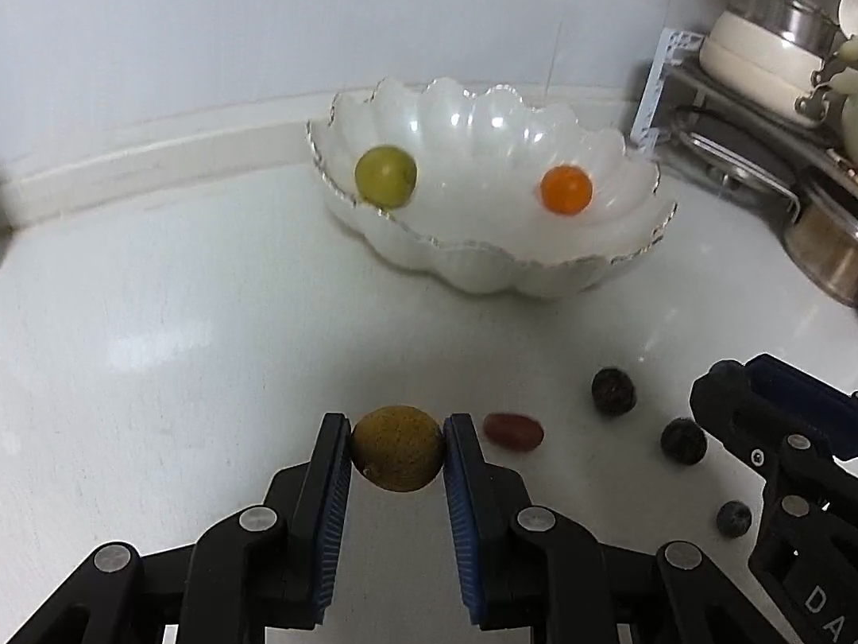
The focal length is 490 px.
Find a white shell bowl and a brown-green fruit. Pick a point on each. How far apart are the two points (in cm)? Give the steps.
White shell bowl: pixel (473, 224), depth ≈ 38.1 cm
Brown-green fruit: pixel (399, 446), depth ≈ 10.8 cm
Difference across the image ≈ 11.3 cm
Depth difference = 38.1 - 10.8 = 27.3 cm
Total distance = √(difference across the image² + depth difference²) = √(11.3² + 27.3²) = 29.5 cm
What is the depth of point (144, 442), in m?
0.23
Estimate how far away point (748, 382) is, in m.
0.13
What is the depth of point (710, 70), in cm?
42.5
